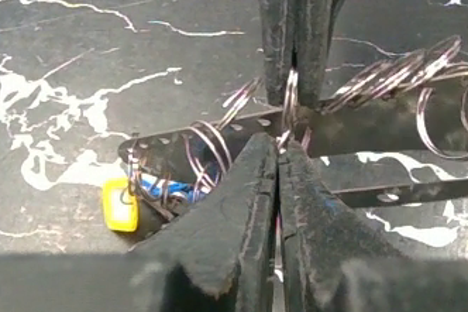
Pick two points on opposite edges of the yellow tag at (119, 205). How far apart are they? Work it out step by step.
True size ~ 2.3 cm
Edges: (119, 178), (119, 232)
Apparent size = 232 - 178 = 54 px
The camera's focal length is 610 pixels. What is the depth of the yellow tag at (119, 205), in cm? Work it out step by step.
Distance from the camera = focal length * true size / apparent size = 610 * 2.3 / 54 = 26.0 cm
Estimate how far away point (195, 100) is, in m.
0.307
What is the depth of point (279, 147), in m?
0.136
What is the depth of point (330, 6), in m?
0.150
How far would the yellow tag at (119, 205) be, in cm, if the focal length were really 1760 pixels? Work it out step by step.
Distance from the camera = focal length * true size / apparent size = 1760 * 2.3 / 54 = 75.0 cm
